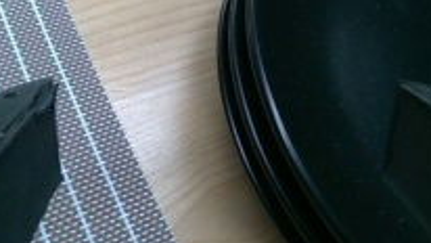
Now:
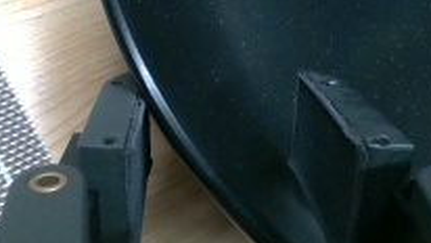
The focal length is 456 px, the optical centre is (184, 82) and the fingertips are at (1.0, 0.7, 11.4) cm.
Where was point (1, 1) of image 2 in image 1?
[123, 84]
